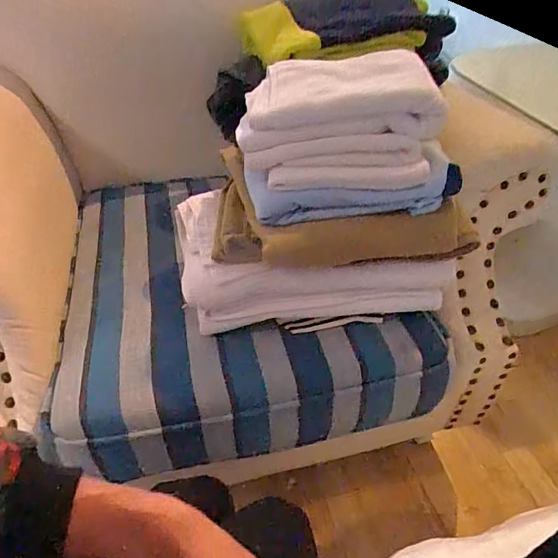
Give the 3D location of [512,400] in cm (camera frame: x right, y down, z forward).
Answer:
(54.5, 28.4, 109.3)

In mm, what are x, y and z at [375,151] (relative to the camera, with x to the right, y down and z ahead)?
(122, -161, 592)

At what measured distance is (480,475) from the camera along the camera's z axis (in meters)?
1.008

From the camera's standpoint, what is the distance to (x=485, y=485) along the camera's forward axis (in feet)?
3.287

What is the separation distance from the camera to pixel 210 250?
668 millimetres

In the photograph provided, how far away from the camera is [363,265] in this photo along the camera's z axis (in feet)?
2.108

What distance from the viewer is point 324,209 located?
609mm

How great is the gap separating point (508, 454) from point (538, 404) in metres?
0.154

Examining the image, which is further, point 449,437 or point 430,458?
point 449,437

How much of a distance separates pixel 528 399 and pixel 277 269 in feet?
2.562

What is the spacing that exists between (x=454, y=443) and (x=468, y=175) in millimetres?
625

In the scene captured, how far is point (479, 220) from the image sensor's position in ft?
2.403

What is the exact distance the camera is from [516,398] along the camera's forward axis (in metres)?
1.089

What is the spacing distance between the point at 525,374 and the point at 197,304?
0.817 metres

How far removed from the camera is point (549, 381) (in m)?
1.058

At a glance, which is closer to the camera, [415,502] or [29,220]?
[415,502]

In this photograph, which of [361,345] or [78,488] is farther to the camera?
[361,345]

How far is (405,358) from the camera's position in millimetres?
668

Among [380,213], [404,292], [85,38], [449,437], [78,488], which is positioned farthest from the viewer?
[449,437]

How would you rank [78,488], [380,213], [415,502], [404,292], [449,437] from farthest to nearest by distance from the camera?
[449,437]
[415,502]
[404,292]
[380,213]
[78,488]

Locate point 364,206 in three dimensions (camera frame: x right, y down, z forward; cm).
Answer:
(11.1, -9.4, 60.8)

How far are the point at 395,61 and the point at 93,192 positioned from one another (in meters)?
0.676

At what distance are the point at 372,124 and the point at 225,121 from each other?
1.862 ft
